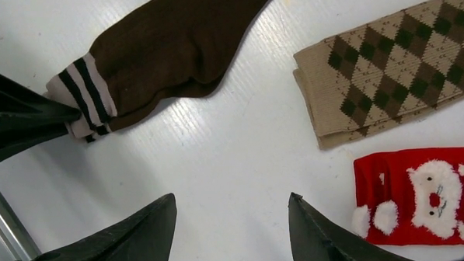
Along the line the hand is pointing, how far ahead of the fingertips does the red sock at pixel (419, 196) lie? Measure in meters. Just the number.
0.060

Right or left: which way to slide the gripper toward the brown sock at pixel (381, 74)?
right

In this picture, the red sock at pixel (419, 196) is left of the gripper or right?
right

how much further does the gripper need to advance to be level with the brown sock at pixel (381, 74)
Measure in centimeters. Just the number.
12.9

